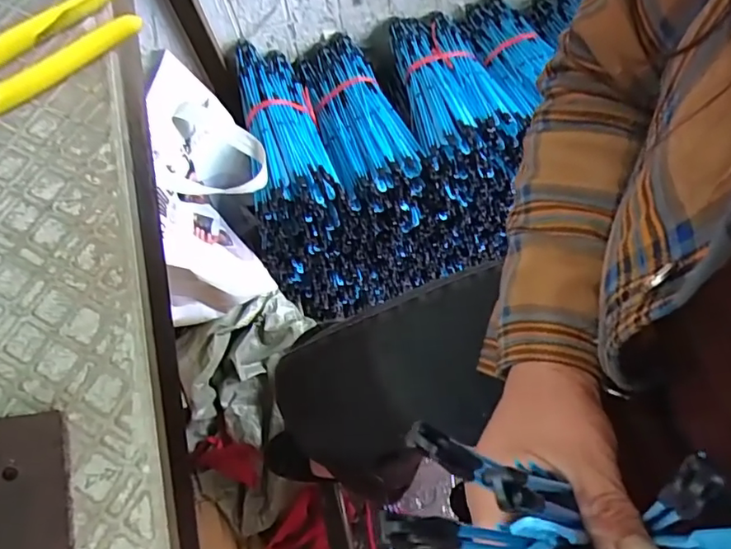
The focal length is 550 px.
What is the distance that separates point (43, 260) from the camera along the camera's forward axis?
0.915 ft

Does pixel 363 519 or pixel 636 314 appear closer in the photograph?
pixel 636 314

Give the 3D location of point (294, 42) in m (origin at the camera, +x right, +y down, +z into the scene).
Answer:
(-0.111, -0.363, 0.860)

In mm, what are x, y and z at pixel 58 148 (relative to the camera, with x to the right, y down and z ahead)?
(-169, -69, 305)

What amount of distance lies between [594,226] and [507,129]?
445mm

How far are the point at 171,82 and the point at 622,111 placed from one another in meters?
0.535

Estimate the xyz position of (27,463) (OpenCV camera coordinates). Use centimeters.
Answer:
(-14.1, 7.9, 22.9)

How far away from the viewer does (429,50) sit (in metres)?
0.798

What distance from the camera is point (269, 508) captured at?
2.913 feet

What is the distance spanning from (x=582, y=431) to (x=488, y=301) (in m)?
0.198

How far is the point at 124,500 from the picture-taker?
0.757 feet

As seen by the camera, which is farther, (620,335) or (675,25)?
(675,25)

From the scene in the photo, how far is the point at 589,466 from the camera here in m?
0.218

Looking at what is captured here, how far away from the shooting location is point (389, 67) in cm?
92.8

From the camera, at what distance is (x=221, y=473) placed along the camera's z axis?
0.872 metres

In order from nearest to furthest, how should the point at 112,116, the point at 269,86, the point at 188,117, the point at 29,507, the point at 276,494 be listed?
the point at 29,507 < the point at 112,116 < the point at 188,117 < the point at 269,86 < the point at 276,494

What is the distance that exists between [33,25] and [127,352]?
0.214 metres

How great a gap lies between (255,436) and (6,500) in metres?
0.698

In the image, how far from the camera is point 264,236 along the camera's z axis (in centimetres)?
75.8

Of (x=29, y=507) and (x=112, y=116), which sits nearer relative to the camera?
(x=29, y=507)

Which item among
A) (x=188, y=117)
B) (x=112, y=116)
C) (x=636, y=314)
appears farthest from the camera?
(x=188, y=117)

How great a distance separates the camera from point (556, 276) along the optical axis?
28.3cm

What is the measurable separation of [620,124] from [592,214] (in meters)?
0.052
